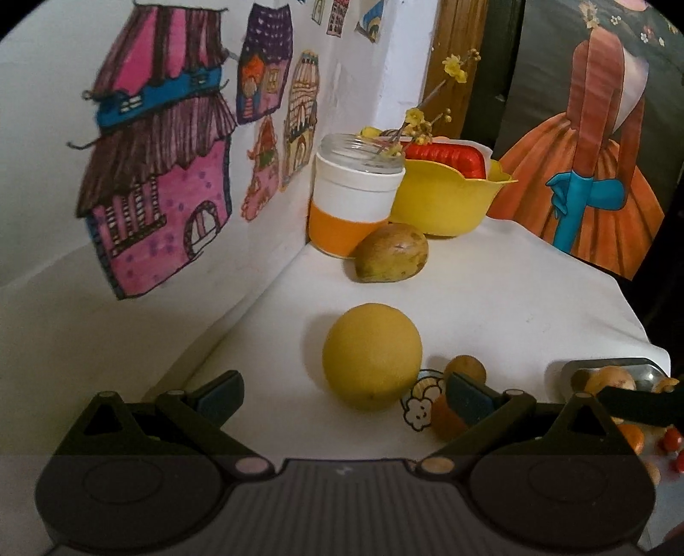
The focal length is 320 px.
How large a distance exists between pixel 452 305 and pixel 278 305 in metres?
0.154

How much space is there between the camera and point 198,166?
0.376ft

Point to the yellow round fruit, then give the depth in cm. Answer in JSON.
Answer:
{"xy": [372, 355], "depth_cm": 15.4}

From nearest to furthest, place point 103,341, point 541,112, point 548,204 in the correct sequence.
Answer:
1. point 103,341
2. point 541,112
3. point 548,204

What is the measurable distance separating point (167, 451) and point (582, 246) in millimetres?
943

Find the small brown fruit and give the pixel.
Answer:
[466,368]

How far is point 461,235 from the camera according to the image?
0.406 m

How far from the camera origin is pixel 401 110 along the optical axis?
453mm

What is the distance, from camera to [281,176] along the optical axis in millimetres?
197

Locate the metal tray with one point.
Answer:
[616, 366]

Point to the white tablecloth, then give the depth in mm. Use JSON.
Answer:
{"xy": [492, 291], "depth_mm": 308}

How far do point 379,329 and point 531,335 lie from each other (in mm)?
187

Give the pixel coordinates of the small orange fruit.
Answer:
(445,417)

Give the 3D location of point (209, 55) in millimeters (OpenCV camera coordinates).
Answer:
(-52, -93, 87)

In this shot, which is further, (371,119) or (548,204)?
(548,204)

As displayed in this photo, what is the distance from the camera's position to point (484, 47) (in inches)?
19.00

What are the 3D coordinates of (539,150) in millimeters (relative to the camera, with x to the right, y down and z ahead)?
(458, -346, 583)

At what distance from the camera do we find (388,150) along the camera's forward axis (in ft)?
0.896

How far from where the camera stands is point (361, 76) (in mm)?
318

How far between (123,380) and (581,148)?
0.885 m

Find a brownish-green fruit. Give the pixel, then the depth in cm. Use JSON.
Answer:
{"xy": [391, 252], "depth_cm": 26.2}

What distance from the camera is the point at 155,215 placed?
0.339 feet

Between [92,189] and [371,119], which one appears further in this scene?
[371,119]
